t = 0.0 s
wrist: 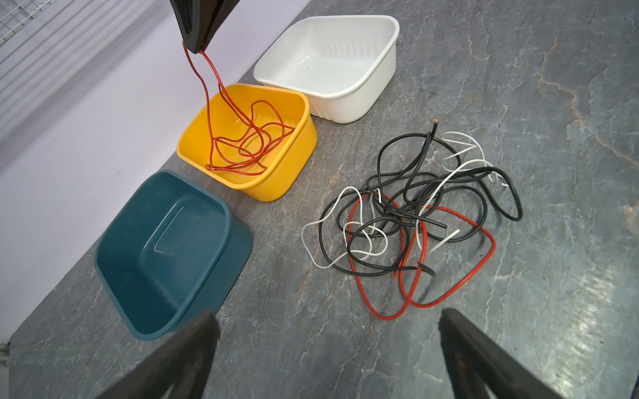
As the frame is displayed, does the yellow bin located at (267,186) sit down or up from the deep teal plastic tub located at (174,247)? up
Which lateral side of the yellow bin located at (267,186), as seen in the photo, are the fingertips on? right
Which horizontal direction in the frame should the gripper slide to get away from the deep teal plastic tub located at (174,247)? right
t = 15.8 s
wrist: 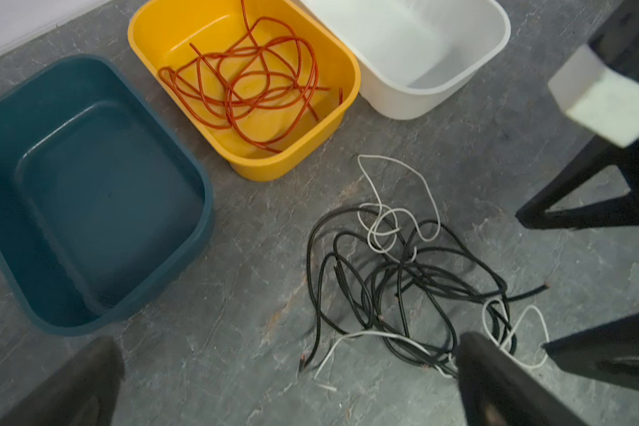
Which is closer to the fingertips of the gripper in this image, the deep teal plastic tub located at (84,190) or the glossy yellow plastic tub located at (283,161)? glossy yellow plastic tub
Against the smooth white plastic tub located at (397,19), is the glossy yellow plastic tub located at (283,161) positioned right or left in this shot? left
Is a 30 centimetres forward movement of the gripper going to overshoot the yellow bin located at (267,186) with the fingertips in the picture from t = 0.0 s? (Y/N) Y
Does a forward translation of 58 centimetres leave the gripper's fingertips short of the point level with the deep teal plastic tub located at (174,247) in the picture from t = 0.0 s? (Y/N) N
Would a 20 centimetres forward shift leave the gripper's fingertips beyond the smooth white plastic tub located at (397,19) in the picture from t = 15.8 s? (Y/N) N
